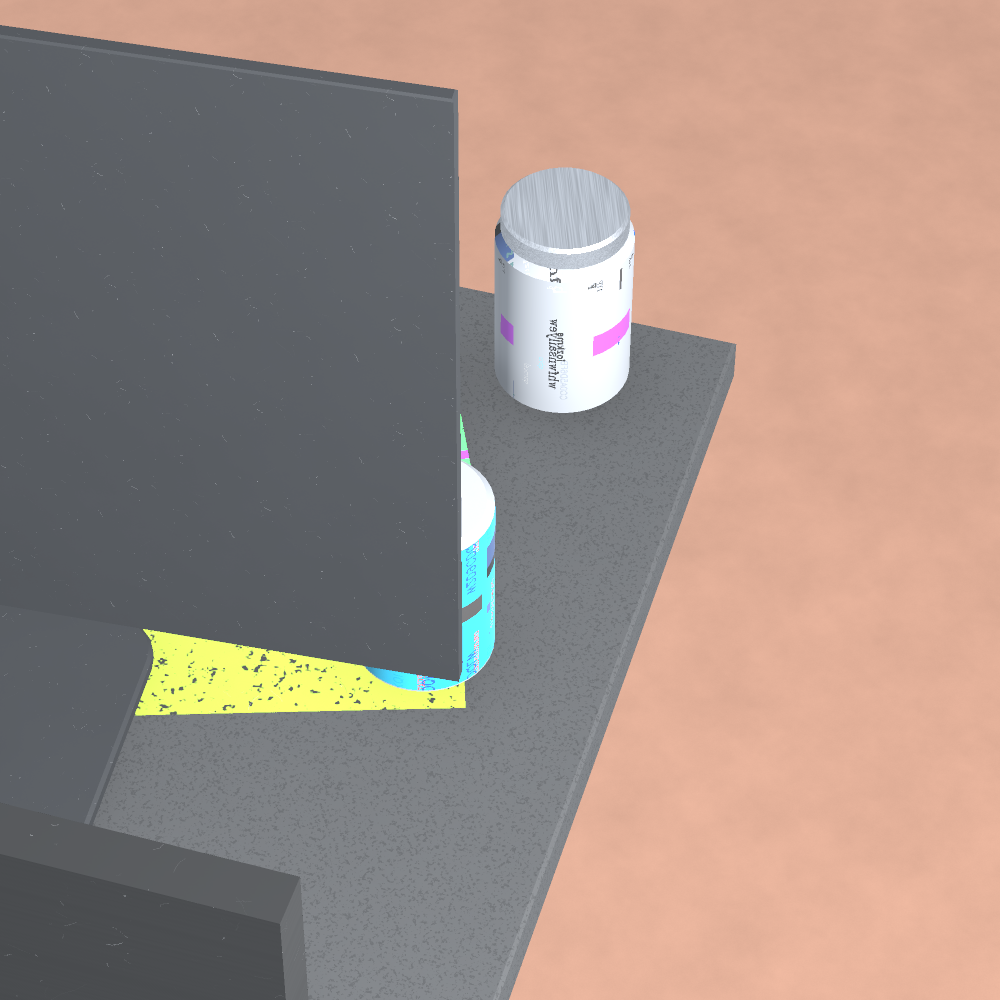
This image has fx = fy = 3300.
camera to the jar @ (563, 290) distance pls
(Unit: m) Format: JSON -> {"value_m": 1.78}
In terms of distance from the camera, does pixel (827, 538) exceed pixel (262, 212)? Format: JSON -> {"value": true}
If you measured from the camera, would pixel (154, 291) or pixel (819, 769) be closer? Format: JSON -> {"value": "pixel (154, 291)"}
